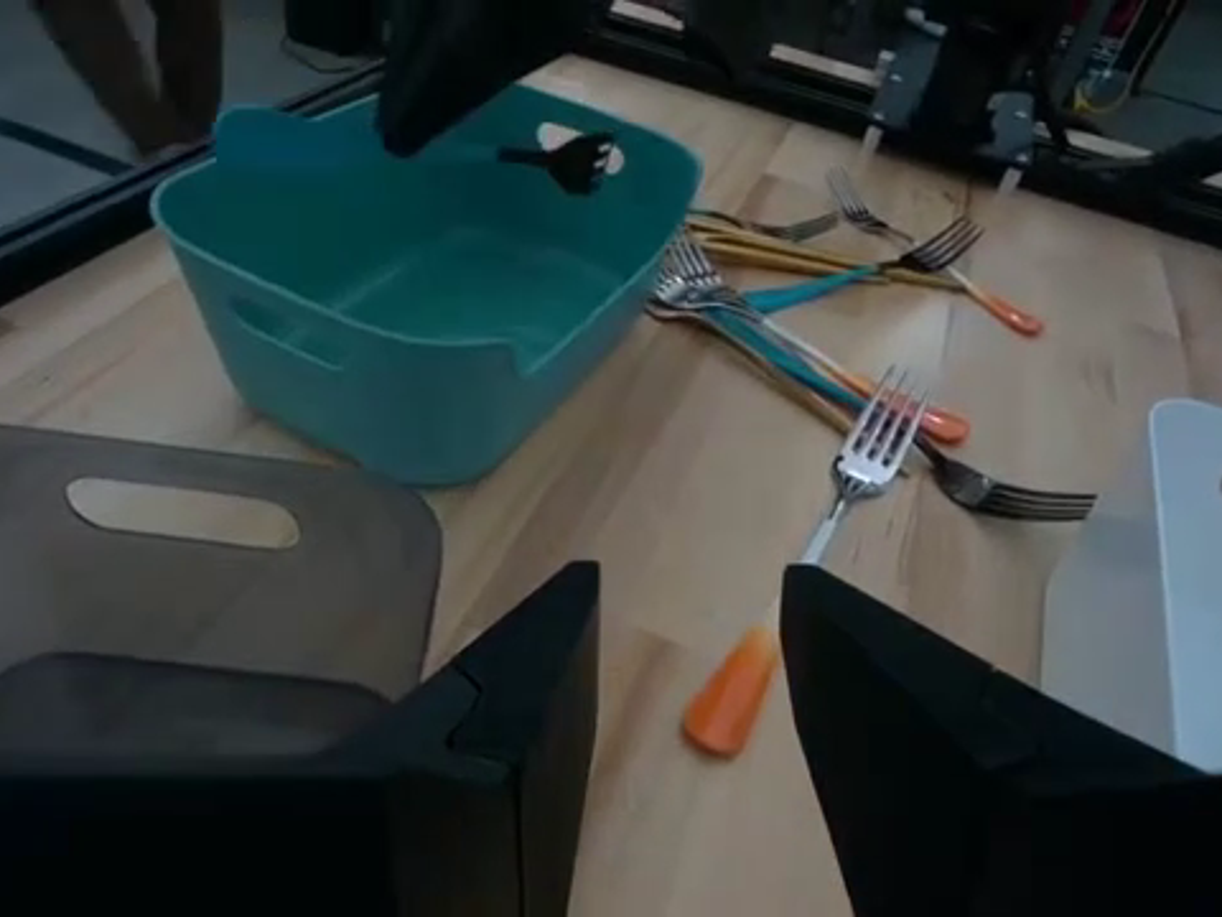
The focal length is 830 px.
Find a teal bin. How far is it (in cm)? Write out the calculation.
Location: (423, 289)
Endpoints: (225, 367), (699, 175)
Size in the image = √((699 - 225)² + (367 - 175)²) = 511 px
Physical size ≈ 22.5 cm
Depth = focal length × physical size / size in the image = 830 × 22.5 / 511 = 36.5 cm
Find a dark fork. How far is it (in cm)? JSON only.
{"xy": [1006, 500], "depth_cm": 34.8}
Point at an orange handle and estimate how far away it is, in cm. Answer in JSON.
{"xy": [729, 704], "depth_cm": 26.2}
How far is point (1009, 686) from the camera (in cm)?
7.1
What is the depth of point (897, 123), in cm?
62.6
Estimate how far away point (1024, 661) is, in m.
0.298
